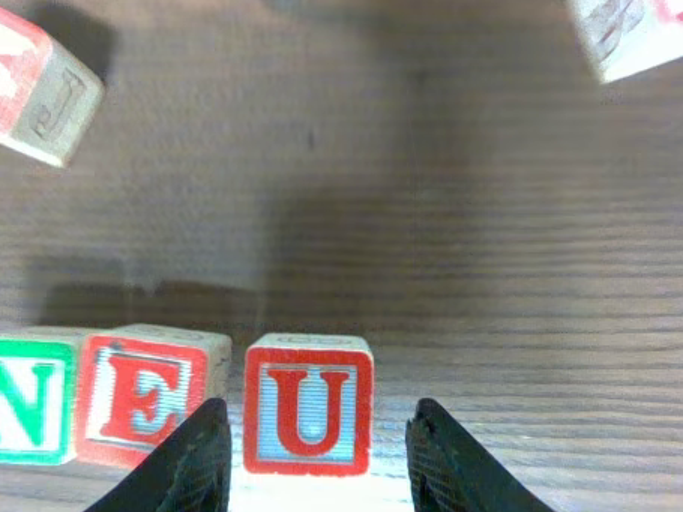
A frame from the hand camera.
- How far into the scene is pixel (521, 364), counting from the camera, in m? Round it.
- Maybe 0.14 m.
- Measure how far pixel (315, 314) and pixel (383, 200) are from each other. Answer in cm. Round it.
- It's about 4 cm.
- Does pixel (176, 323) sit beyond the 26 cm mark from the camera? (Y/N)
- N
